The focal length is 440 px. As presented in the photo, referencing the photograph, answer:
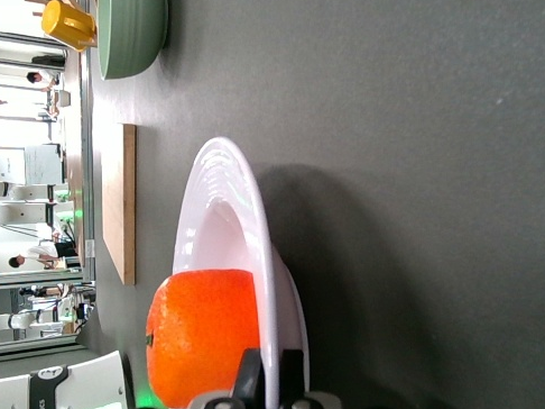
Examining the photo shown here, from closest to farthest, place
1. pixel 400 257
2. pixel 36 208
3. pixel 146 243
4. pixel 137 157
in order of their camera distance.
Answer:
pixel 400 257 < pixel 146 243 < pixel 137 157 < pixel 36 208

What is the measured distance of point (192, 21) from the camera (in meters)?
0.370

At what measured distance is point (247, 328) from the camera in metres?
0.174

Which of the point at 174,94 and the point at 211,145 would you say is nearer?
the point at 211,145

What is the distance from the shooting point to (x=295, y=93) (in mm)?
217

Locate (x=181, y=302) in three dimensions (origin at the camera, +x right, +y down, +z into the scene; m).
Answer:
(-0.038, 0.042, 0.183)

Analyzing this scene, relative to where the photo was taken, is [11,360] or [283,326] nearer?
[283,326]

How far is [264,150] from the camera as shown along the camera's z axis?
0.818 feet

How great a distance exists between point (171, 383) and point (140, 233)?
1.505 ft

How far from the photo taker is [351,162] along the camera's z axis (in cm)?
17.6

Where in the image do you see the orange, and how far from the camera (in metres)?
(203, 333), 0.173 metres

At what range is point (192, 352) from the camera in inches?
6.72

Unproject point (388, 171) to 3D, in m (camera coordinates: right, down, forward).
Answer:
(0.042, -0.012, 0.156)

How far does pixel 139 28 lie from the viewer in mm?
417

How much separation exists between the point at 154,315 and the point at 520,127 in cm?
15.6

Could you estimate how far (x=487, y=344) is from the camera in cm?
11.8

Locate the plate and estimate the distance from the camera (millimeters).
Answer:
[224,181], 212 millimeters

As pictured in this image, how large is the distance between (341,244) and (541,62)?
9.9cm

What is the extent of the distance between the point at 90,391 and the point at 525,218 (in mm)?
754
